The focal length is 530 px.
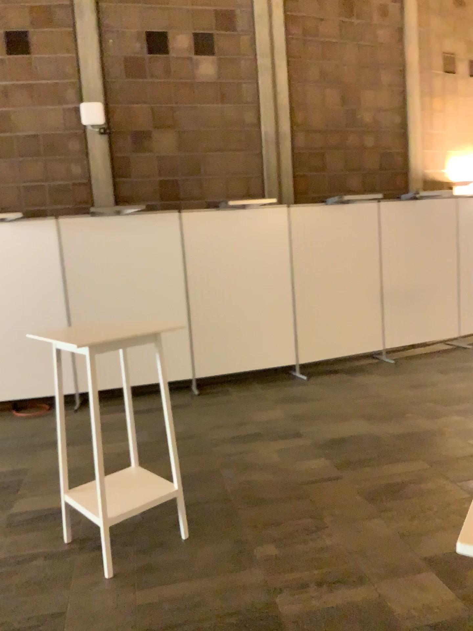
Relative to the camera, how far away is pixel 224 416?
484 cm

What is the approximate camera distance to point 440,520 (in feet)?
9.36

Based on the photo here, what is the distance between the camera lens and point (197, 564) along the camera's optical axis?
8.63ft

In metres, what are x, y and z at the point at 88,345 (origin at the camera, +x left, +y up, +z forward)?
(0.73, -0.18, 2.65)

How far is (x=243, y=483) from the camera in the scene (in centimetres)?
346

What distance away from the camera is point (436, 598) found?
89.6 inches

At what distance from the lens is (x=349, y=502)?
10.2 feet

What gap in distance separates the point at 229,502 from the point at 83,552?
34.6 inches

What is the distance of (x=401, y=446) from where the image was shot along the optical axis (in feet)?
12.8

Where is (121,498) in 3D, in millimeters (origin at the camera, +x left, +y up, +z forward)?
(615, -1014, 2838)

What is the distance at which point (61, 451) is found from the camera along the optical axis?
9.33ft

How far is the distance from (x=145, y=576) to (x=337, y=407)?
108 inches

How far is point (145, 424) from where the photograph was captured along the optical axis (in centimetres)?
469

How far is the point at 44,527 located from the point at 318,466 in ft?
5.85

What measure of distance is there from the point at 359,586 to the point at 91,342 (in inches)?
67.0

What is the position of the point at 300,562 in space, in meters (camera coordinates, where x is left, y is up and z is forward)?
(-0.32, -1.24, 2.60)
